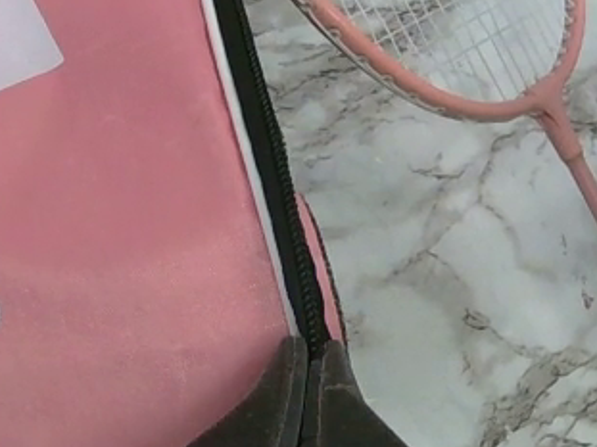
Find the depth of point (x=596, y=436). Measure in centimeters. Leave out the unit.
34.1
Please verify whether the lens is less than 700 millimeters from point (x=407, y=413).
Yes
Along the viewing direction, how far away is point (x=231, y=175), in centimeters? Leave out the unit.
15.6
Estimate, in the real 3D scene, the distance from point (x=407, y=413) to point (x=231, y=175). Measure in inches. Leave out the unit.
7.4
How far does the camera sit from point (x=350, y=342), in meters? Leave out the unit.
0.309
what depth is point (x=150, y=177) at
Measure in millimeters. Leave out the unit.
158
